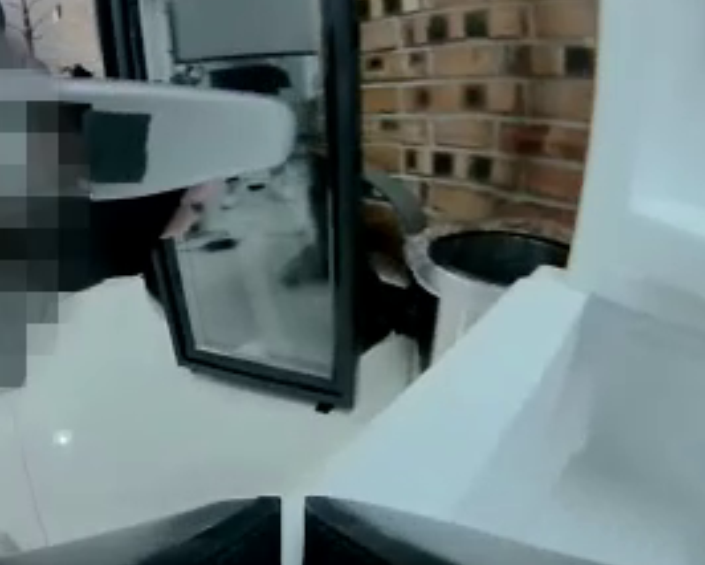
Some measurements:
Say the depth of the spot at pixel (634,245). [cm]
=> ~20.6 cm
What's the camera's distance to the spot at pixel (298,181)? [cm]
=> ~55.4 cm
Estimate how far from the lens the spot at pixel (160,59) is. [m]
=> ~0.530 m
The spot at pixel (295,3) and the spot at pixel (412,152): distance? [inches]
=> ~15.0 in
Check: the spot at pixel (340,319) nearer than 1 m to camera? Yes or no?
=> yes
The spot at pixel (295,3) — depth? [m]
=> ~0.457 m
